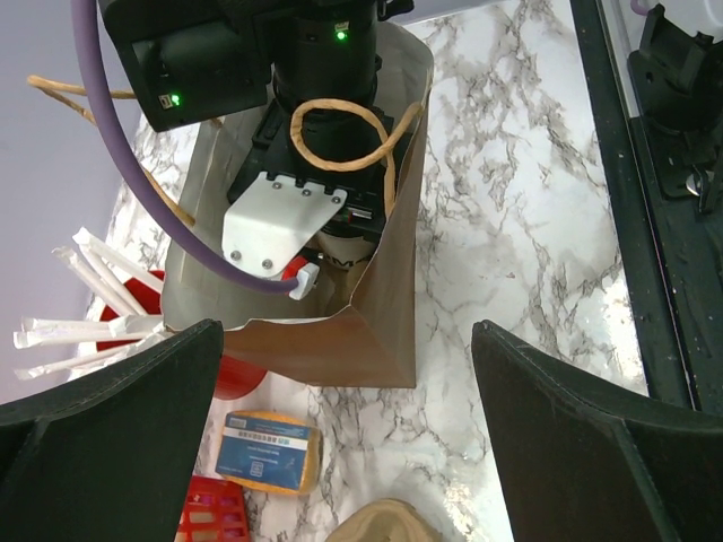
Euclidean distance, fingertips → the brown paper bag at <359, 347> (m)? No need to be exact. 0.14
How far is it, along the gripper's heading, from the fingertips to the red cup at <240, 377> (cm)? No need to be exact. 15
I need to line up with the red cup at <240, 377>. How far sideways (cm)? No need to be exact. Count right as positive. -13
